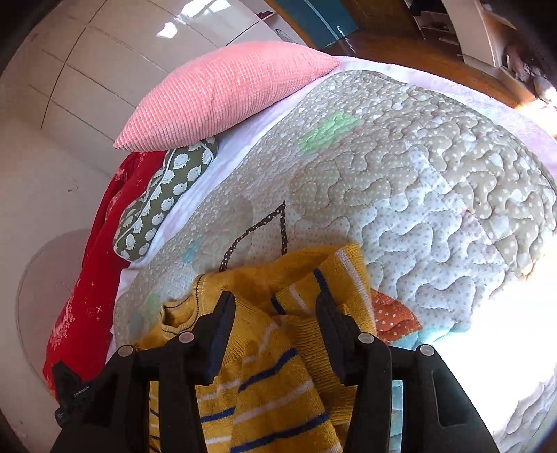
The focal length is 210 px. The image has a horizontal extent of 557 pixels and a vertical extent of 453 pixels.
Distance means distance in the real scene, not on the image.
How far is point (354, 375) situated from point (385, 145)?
168 mm

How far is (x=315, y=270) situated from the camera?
14.4 centimetres

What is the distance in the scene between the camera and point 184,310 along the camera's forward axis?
0.851 ft

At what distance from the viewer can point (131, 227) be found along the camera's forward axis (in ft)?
1.550

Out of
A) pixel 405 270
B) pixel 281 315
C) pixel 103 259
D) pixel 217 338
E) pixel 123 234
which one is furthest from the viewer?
pixel 103 259

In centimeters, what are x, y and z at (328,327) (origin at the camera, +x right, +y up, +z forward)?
(2.4, -3.9, 8.9)

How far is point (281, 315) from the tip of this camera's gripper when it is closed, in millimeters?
22

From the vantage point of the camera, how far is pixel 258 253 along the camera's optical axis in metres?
0.215

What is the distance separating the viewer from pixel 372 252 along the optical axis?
0.137 m

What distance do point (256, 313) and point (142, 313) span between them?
1.240ft

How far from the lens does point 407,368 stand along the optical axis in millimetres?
60

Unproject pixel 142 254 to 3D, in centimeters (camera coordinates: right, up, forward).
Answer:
(-36.4, -3.7, 50.7)

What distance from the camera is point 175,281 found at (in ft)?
1.025

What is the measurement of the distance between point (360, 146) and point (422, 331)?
157mm

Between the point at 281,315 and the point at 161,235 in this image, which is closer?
the point at 281,315

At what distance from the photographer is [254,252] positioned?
219 mm

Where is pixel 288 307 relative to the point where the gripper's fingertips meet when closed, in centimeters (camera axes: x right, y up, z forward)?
(0.9, -1.1, 1.7)

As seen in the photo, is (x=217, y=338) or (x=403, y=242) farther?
(x=403, y=242)

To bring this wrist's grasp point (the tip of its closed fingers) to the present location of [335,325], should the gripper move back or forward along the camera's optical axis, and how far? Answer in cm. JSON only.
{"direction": "back", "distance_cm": 4.4}

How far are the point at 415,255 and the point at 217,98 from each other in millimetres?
331

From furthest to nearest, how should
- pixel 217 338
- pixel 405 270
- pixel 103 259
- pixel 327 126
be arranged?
pixel 103 259 > pixel 327 126 > pixel 405 270 > pixel 217 338

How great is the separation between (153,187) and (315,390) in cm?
53.6

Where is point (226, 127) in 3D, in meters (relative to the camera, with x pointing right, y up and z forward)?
(-0.092, 0.217, 0.361)

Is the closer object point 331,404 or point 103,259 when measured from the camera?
point 331,404

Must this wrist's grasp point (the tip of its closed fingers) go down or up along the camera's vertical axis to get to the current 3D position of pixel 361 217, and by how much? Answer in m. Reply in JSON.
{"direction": "up", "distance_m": 0.054}

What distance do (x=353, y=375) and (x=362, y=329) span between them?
5.1 centimetres

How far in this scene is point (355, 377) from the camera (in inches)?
2.47
